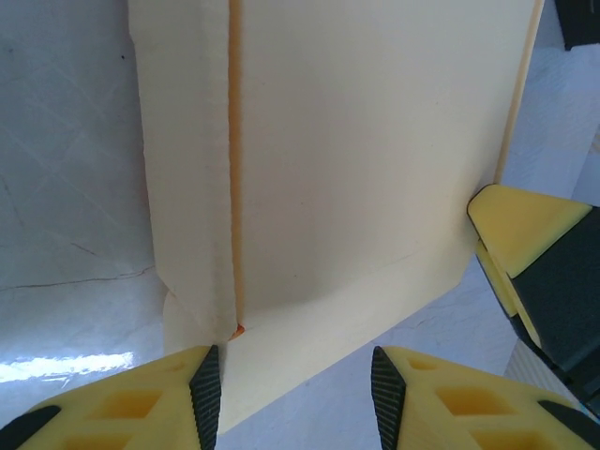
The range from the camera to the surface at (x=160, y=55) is 76 mm.
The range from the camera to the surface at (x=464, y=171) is 142 mm.
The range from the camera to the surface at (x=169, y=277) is 101 mm.
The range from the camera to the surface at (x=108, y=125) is 94 mm.
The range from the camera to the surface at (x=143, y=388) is 69 mm.
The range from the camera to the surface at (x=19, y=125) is 82 mm.
